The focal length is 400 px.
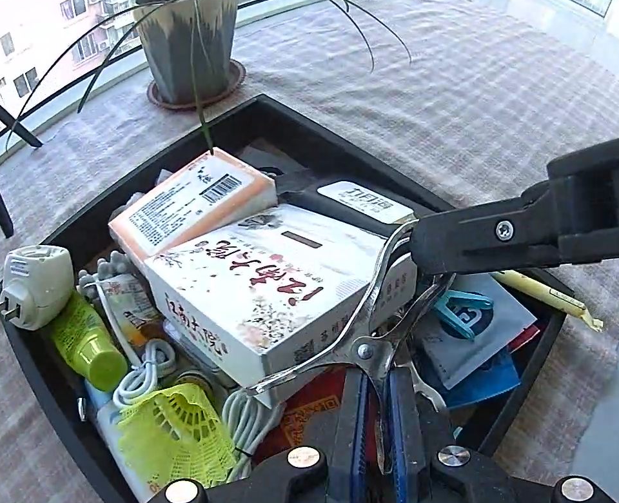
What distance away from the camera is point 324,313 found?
6.90 inches

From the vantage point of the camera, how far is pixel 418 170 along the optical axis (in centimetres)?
37.2

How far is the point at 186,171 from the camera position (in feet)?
0.99

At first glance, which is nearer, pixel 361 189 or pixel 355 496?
pixel 355 496

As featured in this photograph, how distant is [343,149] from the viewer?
13.02 inches

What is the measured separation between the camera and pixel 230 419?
0.20 metres

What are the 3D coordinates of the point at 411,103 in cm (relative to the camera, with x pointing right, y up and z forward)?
(12.2, 18.7, 46.1)

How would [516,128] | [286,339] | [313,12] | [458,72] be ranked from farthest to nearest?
[313,12] → [458,72] → [516,128] → [286,339]

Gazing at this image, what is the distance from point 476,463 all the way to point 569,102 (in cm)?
65.0

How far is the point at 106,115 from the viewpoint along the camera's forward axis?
1.490 feet

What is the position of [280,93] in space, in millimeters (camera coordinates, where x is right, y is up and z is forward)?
(-41, 197, 468)

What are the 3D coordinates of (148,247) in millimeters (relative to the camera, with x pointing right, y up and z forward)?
(-107, 3, 248)

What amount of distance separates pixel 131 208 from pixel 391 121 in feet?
0.98

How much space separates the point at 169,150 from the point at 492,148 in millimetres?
349

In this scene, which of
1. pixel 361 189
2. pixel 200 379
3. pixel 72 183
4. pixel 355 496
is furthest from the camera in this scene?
pixel 72 183

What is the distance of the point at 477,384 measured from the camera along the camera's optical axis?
0.23m

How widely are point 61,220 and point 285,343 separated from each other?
0.32m

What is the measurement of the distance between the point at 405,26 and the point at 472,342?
61.4 centimetres

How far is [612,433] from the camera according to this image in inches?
8.74

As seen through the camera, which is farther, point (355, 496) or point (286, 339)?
point (286, 339)

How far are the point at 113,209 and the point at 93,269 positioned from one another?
0.05m

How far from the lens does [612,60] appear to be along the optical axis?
2.236ft

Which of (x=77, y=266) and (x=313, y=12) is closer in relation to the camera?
(x=77, y=266)
